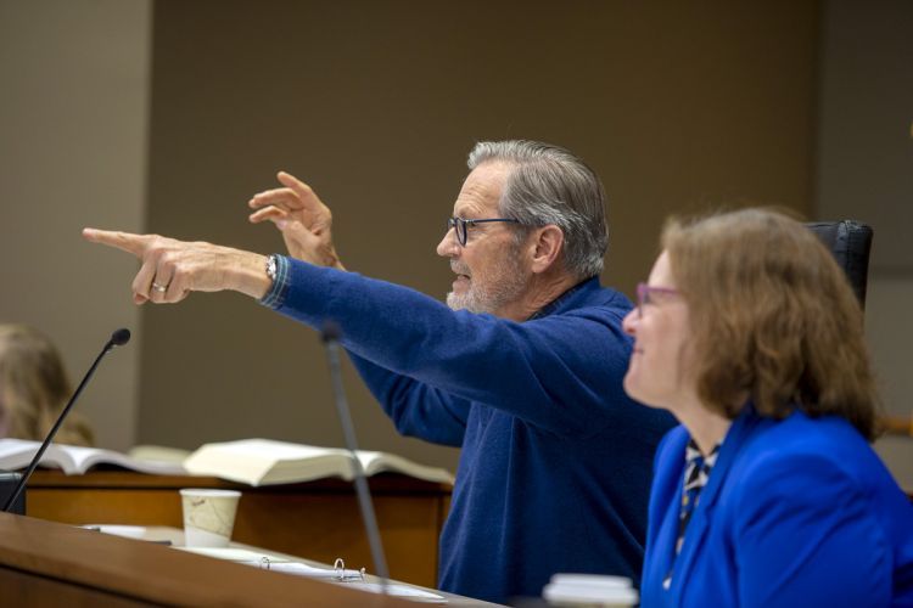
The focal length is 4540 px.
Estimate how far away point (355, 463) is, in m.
5.667
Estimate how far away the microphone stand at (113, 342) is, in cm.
622.3
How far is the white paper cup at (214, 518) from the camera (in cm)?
654.4
